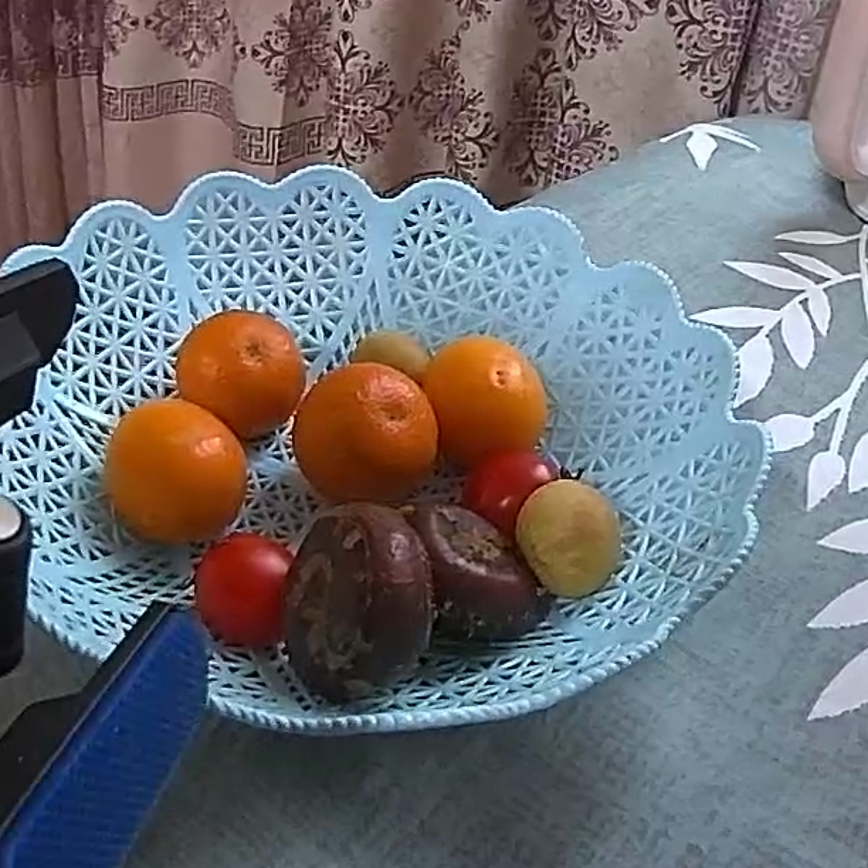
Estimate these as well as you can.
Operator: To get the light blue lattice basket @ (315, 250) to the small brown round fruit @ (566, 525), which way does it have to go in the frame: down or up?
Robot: down
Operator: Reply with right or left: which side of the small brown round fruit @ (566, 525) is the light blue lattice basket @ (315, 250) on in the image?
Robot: left
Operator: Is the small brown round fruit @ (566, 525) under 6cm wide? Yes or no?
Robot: Yes
